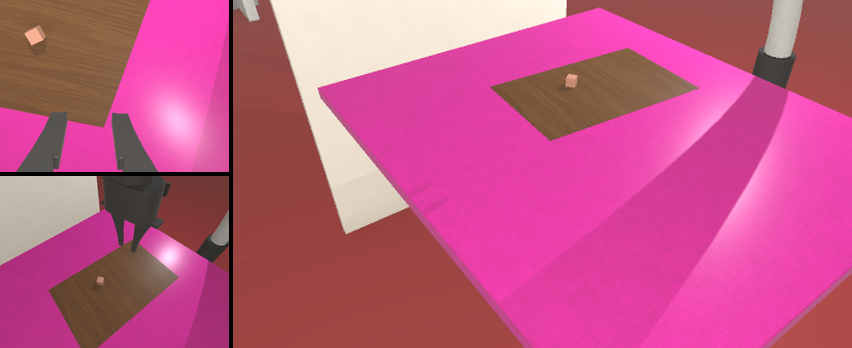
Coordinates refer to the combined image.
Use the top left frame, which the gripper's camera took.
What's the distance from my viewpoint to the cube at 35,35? 29.7 centimeters
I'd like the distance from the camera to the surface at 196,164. 52.0 centimeters
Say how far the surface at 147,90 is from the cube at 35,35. 23.2 centimeters
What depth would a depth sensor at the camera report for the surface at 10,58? 33.3 centimeters
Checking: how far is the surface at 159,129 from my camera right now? 45.3 centimeters
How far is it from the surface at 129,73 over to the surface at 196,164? 30.1 centimeters
